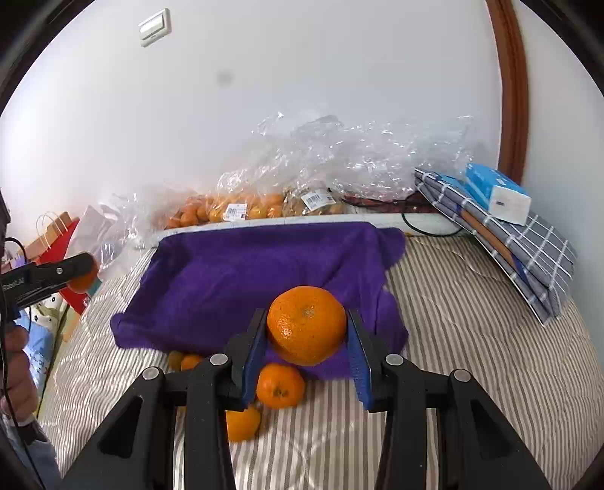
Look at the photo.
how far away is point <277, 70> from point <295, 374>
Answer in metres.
About 0.500 m.
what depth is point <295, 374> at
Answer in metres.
0.177 m or so.
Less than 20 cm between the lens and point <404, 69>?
Nope
